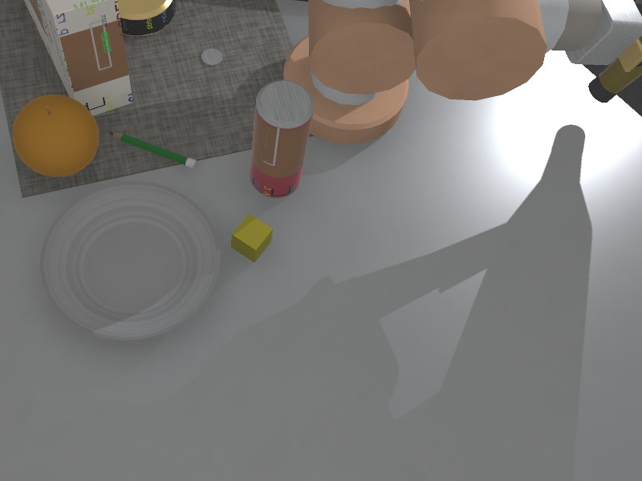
Q1. Checking: how far is the pencil at x=156, y=150 from my camera right now? Answer in a sentence.
A1. The estimated depth of the pencil at x=156, y=150 from the camera is 80.0 centimetres.

Q2. The coin at x=212, y=57 from the can at x=280, y=137, distance? Answer in a sentence.
A2. In the real scene, the coin at x=212, y=57 and the can at x=280, y=137 are separated by 22.1 centimetres, point to point.

Q3. What's the as-the-crow-flies distance from the pencil at x=156, y=150 to the block at x=251, y=237? Answer in a sentence.
A3. The real-world distance between the pencil at x=156, y=150 and the block at x=251, y=237 is approximately 14.7 centimetres.

Q4. How far from the camera would you say point x=465, y=438 is? Tell me briefly.
A4. The z-distance from the camera to point x=465, y=438 is 71.6 centimetres.

